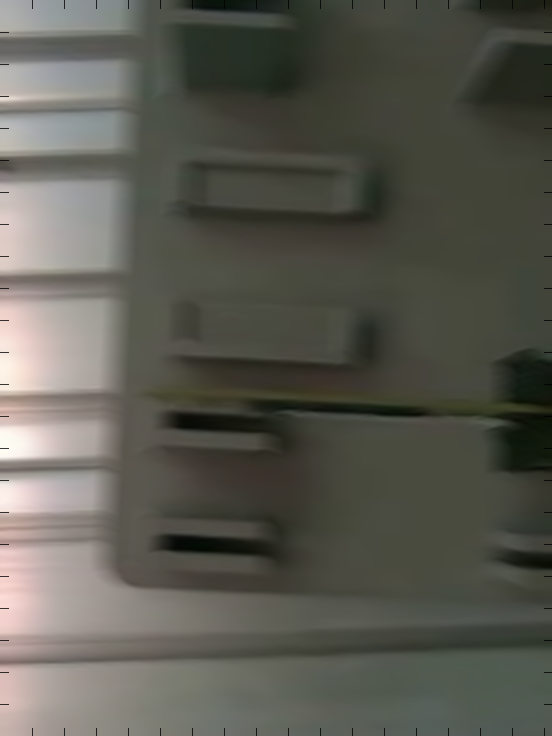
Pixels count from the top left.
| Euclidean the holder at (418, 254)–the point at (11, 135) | 13.9 centimeters |
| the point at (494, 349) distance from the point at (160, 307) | 10.7 centimeters |
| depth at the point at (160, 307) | 26.7 centimeters |
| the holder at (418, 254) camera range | 27.6 centimeters |
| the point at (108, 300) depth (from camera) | 27.3 centimeters |
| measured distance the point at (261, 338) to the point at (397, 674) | 11.8 centimeters |
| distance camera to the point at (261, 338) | 26.0 centimeters |
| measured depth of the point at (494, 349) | 27.4 centimeters |
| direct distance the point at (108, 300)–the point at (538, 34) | 14.8 centimeters |
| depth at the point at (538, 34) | 24.9 centimeters |
